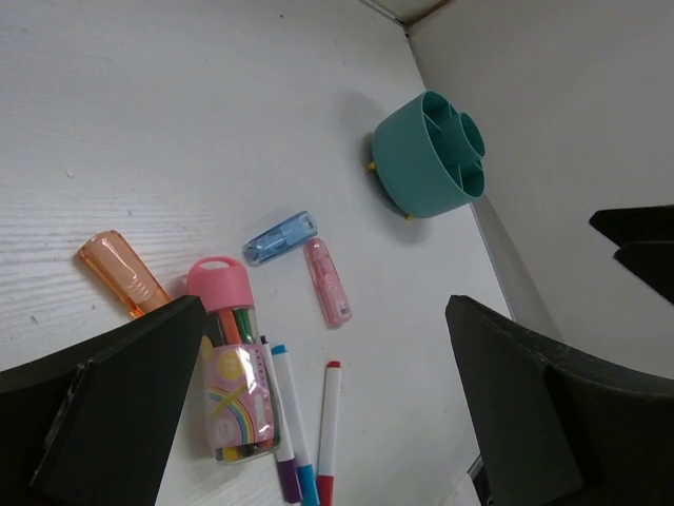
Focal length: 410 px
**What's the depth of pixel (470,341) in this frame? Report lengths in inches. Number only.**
4.9

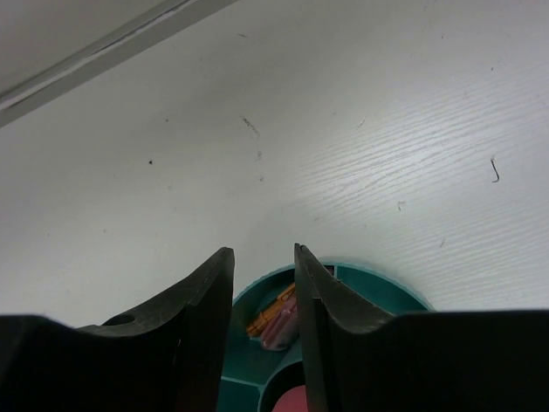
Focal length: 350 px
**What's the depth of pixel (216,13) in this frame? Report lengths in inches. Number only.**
12.9

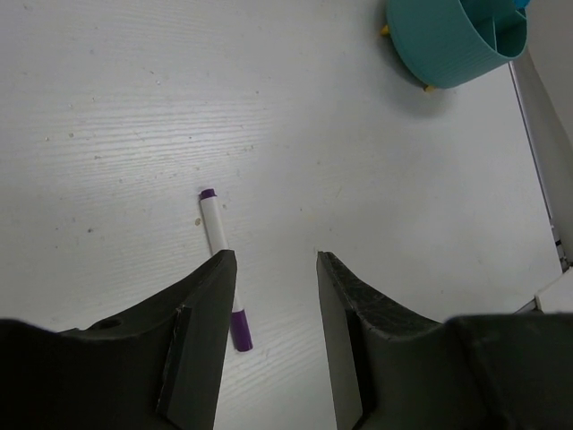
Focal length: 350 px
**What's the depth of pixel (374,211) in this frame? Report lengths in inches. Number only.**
14.0

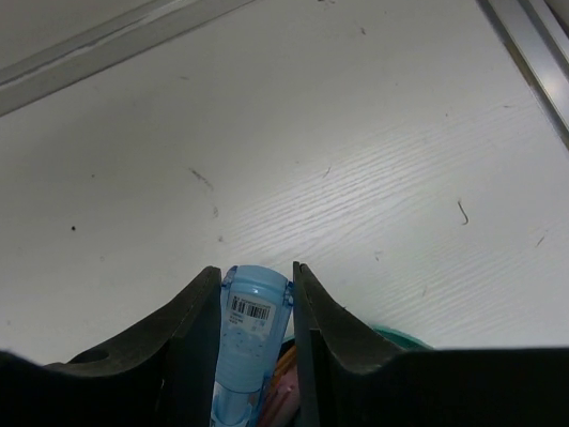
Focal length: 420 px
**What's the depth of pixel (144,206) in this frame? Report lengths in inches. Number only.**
12.8

